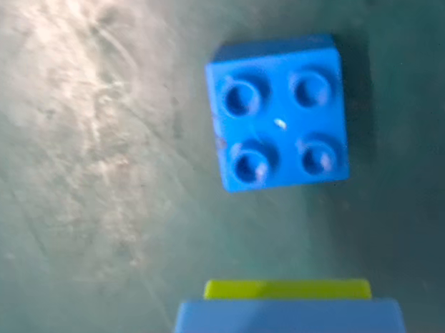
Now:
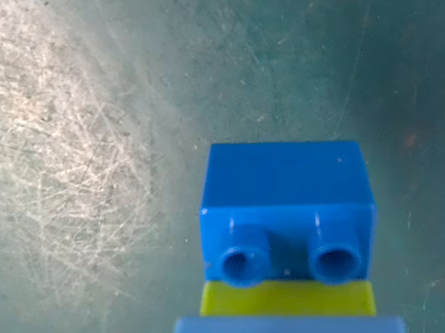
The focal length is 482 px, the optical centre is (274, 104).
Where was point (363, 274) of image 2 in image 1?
moved
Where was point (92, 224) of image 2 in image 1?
out of view
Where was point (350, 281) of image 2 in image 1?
moved
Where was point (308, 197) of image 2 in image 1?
moved
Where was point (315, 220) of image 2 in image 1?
moved
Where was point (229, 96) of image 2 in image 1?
out of view
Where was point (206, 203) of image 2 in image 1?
moved
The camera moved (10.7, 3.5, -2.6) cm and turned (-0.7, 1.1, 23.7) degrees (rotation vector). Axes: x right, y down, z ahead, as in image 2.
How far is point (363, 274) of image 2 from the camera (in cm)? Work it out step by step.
Match in image 1: it moved, so can't triangulate
Depth ≈ 9.3 cm
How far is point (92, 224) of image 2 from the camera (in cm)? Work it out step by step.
Match in image 1: out of view, so can't triangulate
Depth ≈ 18.9 cm
